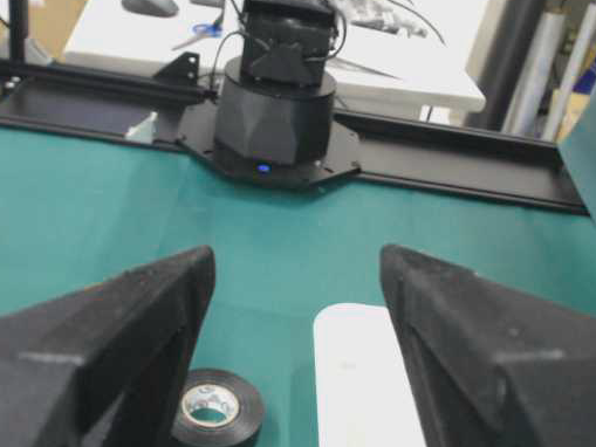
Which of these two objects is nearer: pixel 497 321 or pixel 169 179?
pixel 497 321

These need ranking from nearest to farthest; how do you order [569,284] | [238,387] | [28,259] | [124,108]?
[238,387] → [28,259] → [569,284] → [124,108]

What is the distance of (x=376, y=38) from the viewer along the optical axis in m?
1.372

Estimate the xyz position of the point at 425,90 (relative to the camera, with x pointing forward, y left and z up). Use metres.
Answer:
(1.187, -0.199, 0.207)

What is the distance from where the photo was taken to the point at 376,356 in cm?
56.8

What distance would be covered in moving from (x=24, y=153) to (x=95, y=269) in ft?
0.665

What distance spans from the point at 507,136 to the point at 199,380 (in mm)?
609

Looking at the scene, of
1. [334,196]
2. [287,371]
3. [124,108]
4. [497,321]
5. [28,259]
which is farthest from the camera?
[124,108]

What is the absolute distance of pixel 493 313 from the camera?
103 millimetres

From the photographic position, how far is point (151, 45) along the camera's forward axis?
1.100 metres

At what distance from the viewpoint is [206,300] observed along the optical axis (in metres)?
0.153

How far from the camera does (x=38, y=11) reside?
219.2cm

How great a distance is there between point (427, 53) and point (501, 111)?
1685 mm

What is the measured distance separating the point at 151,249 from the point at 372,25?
0.912 m

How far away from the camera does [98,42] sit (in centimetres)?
107.6

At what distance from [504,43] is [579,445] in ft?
9.545

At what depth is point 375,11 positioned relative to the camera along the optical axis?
1483mm

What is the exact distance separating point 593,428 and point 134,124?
2.616 ft

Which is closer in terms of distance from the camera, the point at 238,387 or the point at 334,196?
the point at 238,387

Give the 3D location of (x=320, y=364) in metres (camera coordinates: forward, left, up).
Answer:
(0.501, -0.015, -0.093)

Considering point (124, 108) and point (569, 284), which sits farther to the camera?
point (124, 108)

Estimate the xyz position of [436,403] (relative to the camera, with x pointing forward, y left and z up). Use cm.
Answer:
(12.4, -2.3, -2.9)

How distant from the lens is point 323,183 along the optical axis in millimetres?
778
